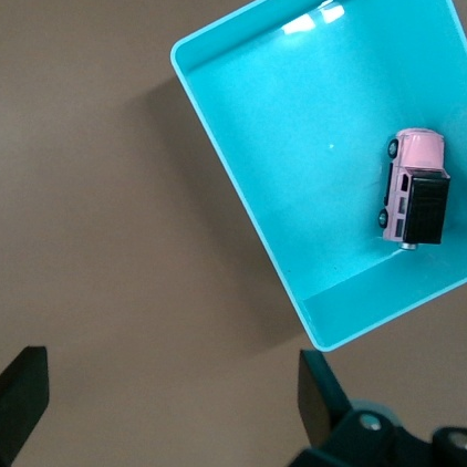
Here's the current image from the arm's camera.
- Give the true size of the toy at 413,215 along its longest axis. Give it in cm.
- Somewhere around 11.9 cm.
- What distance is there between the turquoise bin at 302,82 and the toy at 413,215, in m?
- ~0.169 m
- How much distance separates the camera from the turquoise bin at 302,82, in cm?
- Estimated at 43.1 cm.
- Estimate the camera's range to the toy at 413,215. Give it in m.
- I'd say 0.406 m.
